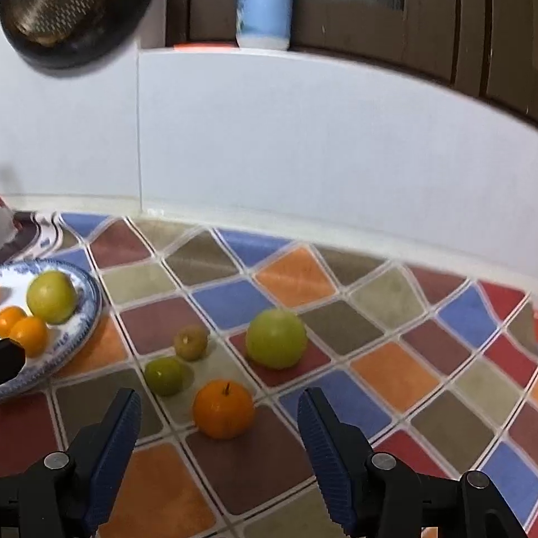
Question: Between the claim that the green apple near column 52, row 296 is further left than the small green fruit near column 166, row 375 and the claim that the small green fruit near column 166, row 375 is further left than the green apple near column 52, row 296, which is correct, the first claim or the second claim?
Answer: the first claim

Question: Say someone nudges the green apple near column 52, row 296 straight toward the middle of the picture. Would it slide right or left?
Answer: right

